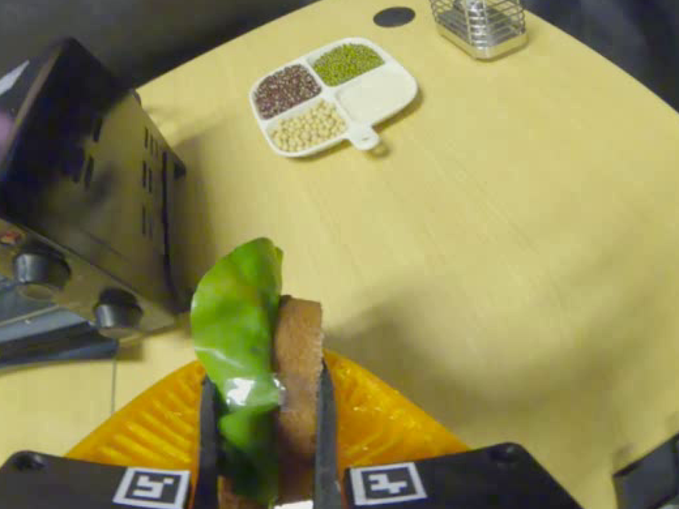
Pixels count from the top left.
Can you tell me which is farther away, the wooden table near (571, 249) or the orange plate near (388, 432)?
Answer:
The wooden table is farther.
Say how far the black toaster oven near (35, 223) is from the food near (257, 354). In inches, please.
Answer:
My estimate is 6.4 in.
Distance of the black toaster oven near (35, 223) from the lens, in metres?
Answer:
Looks like 0.189 m.
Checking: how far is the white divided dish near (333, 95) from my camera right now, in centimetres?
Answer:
39.1 cm or so.
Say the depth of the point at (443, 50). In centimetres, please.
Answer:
Maybe 39.2 cm.
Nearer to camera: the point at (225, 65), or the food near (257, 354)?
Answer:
The food near (257, 354) is nearer the lens.
